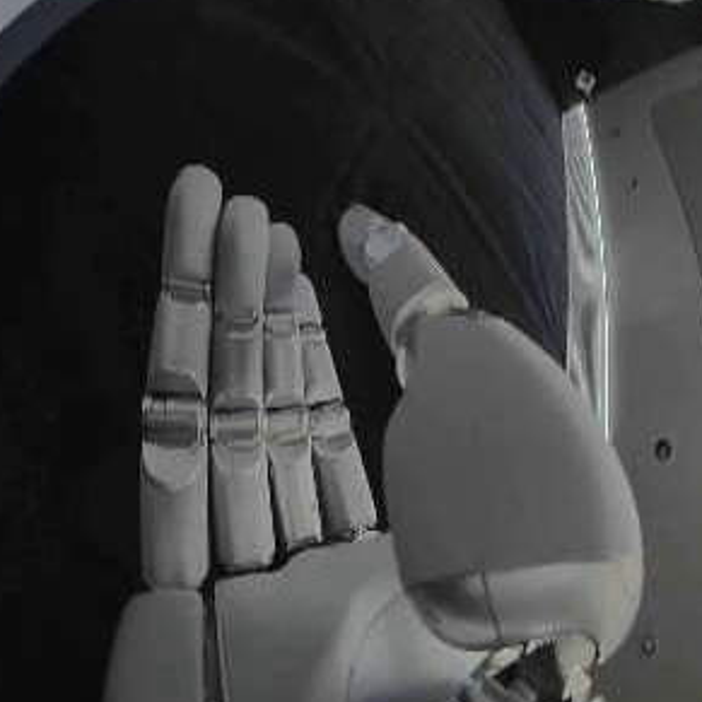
[request] Please compare pixel (201, 37) and pixel (481, 59) and say which is nearer to the camera. Answer in a sentence.
[reply] In the depth comparison of pixel (201, 37) and pixel (481, 59), the closer one is pixel (201, 37).
[request] In this picture, how far from the camera is pixel (510, 117)? Answer in a sentence.
[reply] The z-distance from the camera to pixel (510, 117) is 127 cm.
[request] Pixel (522, 131) is how far from the camera? Answer in a sentence.
[reply] The camera sees pixel (522, 131) at a depth of 132 cm.
[request] Could you figure out which of pixel (319, 119) and pixel (517, 293) is farther away? Answer in a sentence.
[reply] Between pixel (319, 119) and pixel (517, 293), the greater distance from the camera belongs to pixel (517, 293).
[request] Estimate depth: pixel (445, 211). Answer in a sentence.
[reply] The image puts pixel (445, 211) at a depth of 88 cm.
[request] Could you tell me how far apart pixel (481, 59) and pixel (201, 37) really are? Answer in a sentence.
[reply] The Euclidean distance from pixel (481, 59) to pixel (201, 37) measures 127 cm.
[request] Measure pixel (445, 211) to pixel (517, 293), straight line. Answer in a sentence.
[reply] Pixel (445, 211) and pixel (517, 293) are 39 cm apart.
